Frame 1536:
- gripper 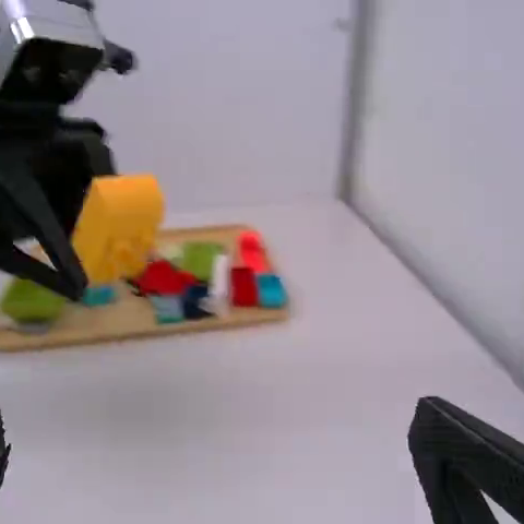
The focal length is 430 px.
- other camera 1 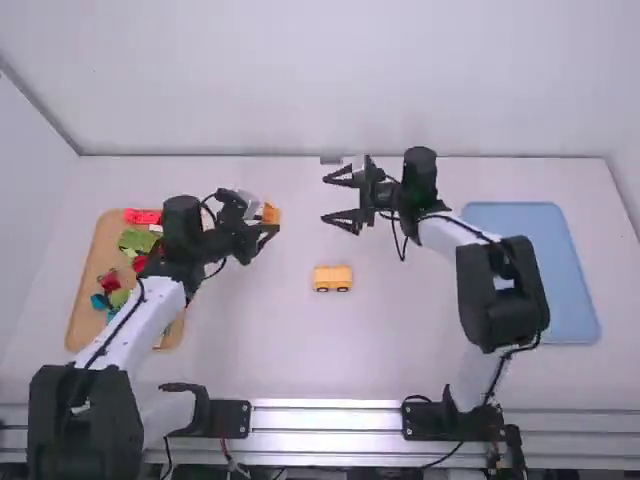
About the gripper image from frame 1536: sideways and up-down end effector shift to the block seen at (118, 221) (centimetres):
left: 3.9 and up: 1.0
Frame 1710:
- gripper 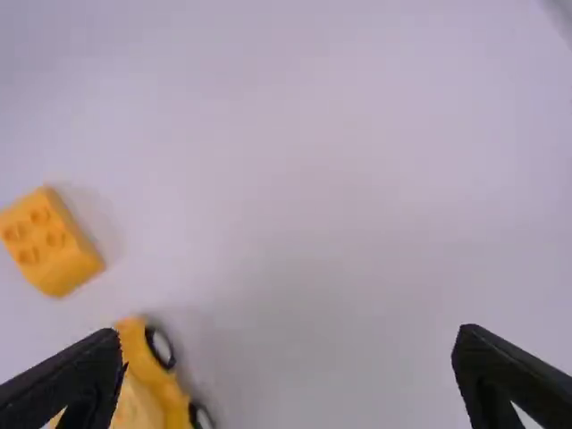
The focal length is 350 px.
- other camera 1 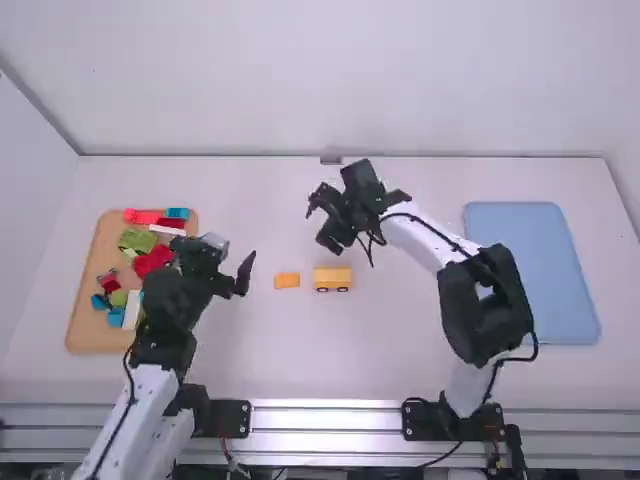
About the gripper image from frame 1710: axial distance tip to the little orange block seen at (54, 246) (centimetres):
9.4
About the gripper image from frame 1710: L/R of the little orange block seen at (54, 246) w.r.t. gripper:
left
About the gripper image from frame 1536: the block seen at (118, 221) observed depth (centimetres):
18.5
